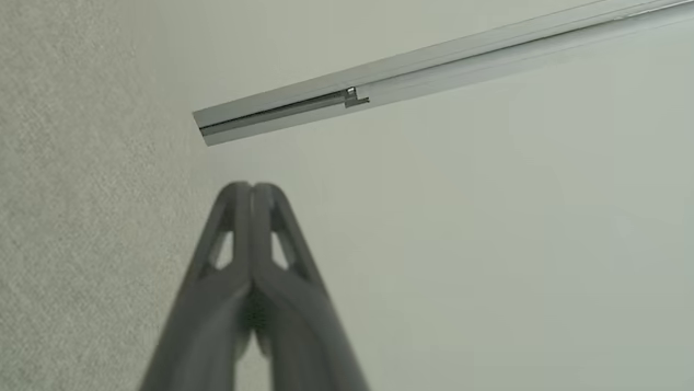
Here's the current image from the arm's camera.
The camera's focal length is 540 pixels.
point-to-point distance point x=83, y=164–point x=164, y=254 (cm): 8.2
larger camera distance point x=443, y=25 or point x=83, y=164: point x=443, y=25
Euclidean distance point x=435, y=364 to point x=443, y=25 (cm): 61.0
